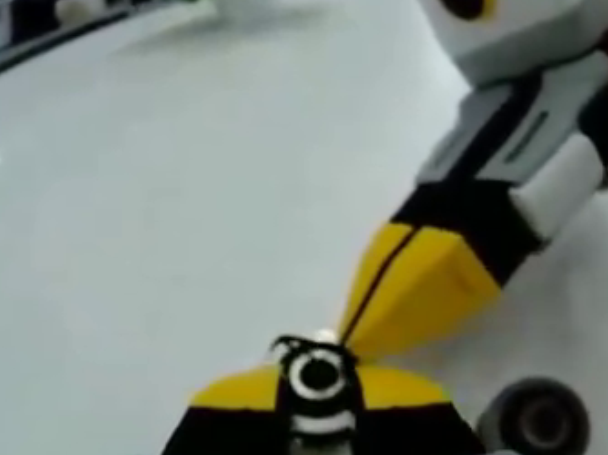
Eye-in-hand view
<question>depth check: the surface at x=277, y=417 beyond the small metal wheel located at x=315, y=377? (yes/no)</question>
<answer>no</answer>
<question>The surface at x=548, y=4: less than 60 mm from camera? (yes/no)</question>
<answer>no</answer>
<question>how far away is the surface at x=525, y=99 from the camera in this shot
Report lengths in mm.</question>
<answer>126 mm</answer>
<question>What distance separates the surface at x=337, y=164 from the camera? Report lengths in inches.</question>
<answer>10.2 in</answer>
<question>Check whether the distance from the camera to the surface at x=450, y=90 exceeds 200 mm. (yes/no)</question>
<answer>yes</answer>
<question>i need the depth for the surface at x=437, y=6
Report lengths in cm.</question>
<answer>13.3 cm</answer>
